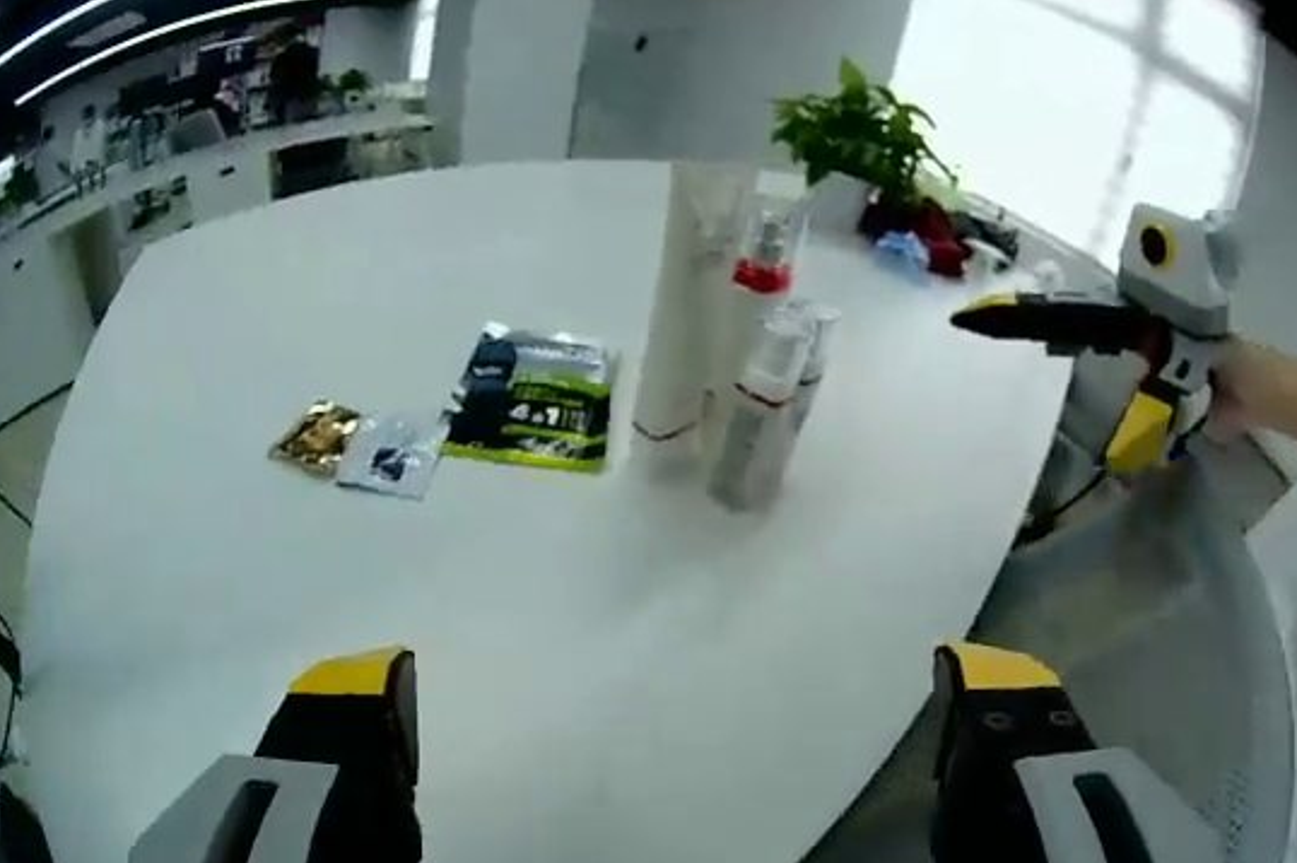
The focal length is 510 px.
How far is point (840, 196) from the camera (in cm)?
95.9
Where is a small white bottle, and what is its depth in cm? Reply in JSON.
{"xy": [758, 427], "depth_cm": 26.8}
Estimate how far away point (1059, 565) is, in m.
0.261
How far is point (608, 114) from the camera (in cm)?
290.1
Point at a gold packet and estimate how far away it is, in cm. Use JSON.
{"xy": [317, 439], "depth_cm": 28.7}
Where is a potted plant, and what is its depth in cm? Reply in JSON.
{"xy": [859, 143], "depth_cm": 81.3}
